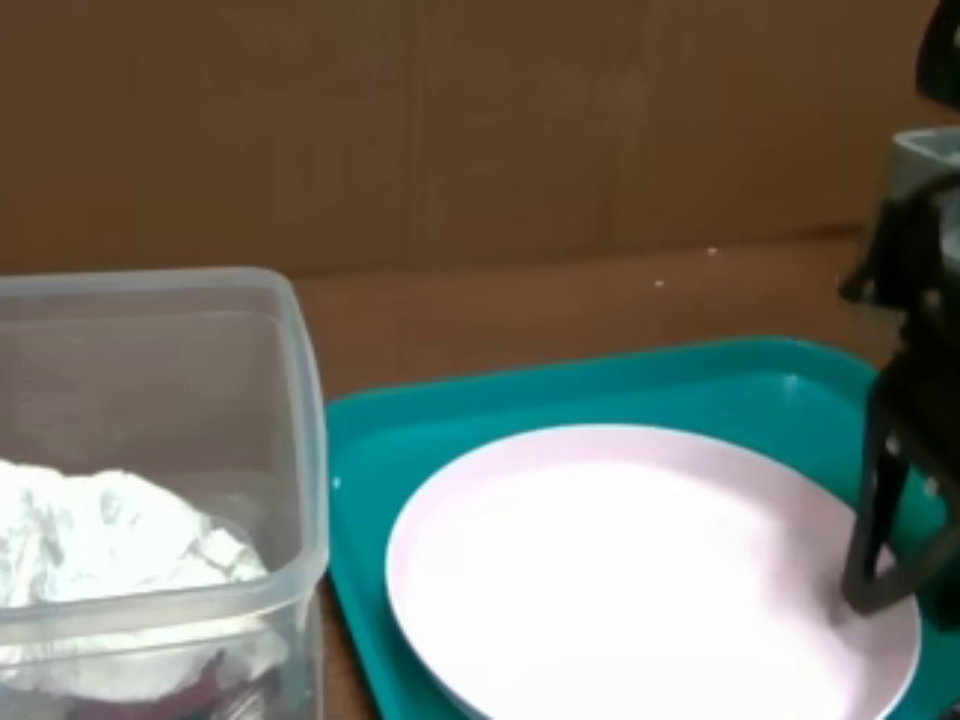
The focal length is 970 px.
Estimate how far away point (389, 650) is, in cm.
33.2
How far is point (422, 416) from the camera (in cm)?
45.8
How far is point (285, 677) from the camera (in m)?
0.229
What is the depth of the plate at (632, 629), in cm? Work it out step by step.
Physical size: about 18.1 cm
Edges: (390, 552), (913, 668)
Size in the image = sqrt((913 - 390)^2 + (668 - 552)^2) = 536 px
Depth = focal length * physical size / size in the image = 970 * 18.1 / 536 = 32.8 cm
